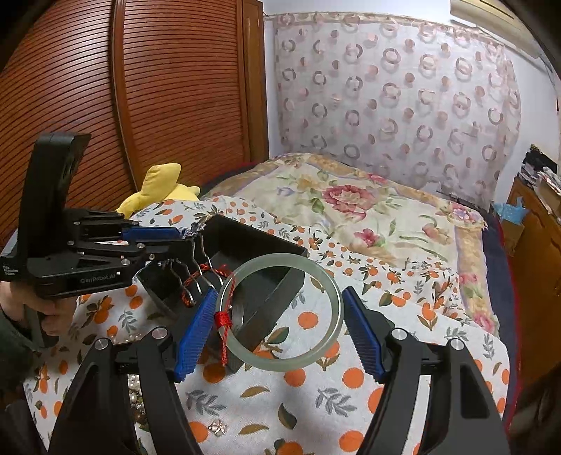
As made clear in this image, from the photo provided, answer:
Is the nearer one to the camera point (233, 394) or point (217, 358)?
point (233, 394)

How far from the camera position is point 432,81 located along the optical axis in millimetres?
1034

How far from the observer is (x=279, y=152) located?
225.2 centimetres

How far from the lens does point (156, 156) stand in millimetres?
767

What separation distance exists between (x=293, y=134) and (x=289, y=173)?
3.819 feet

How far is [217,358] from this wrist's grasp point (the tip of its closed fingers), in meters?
0.107

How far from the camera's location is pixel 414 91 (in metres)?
1.184

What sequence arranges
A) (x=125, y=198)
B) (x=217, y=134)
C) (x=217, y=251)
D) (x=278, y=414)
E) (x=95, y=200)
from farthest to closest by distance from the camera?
(x=217, y=134)
(x=125, y=198)
(x=95, y=200)
(x=217, y=251)
(x=278, y=414)

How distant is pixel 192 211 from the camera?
386mm

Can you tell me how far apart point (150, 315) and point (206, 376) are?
0.103m

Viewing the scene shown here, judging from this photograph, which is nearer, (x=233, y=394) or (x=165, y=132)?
(x=233, y=394)

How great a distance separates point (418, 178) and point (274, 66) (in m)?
1.749

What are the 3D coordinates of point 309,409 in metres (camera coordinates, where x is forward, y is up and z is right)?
(0.137, -0.145, 0.025)

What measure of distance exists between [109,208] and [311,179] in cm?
99.1

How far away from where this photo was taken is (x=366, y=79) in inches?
53.21

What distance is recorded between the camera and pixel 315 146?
199.1cm

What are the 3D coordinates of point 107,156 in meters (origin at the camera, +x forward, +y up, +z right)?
(0.603, 0.311, -0.670)

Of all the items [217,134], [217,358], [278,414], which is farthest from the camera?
[217,134]

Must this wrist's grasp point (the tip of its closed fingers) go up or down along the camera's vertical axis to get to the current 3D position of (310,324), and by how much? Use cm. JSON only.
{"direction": "down", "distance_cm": 5.3}

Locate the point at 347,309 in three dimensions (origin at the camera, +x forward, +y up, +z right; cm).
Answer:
(10.2, -3.7, 3.5)

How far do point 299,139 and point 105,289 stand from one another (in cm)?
220.3

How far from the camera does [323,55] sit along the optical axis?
1.391m

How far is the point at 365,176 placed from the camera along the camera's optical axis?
1.162 m

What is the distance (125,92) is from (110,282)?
33.18 inches

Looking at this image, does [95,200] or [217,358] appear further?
[95,200]

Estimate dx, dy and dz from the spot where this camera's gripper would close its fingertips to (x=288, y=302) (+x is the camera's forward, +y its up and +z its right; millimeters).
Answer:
(89, -32, 9)

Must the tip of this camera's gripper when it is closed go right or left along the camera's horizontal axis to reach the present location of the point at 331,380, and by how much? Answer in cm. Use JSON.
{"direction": "right", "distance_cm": 4.5}
